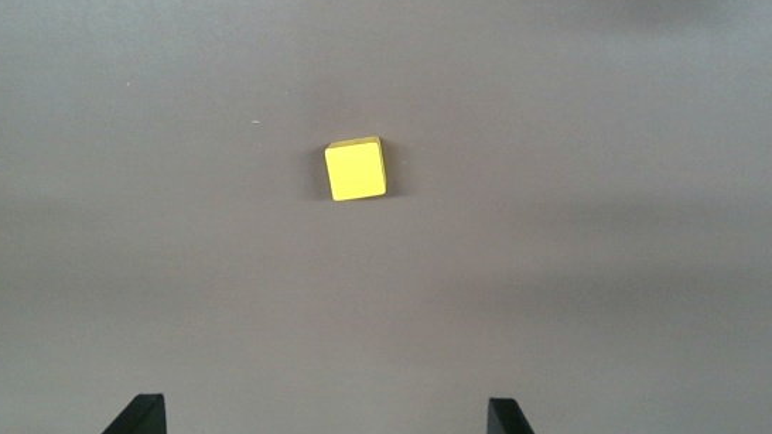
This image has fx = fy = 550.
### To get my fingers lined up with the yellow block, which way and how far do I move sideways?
Right: 0.4 centimeters

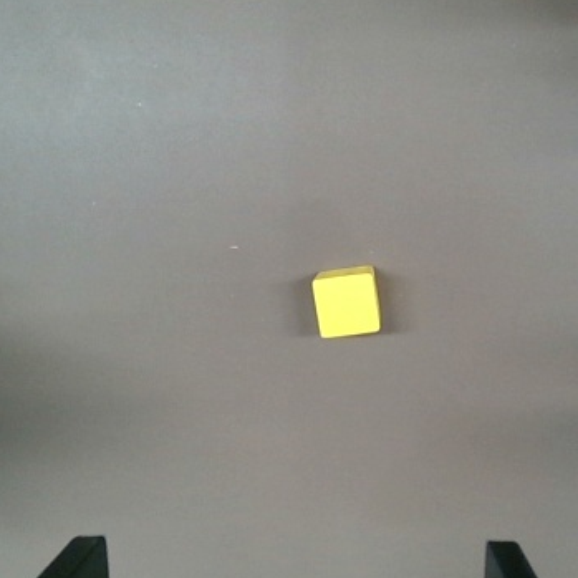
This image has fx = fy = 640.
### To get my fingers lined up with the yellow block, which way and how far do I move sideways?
Right: 1.6 centimeters

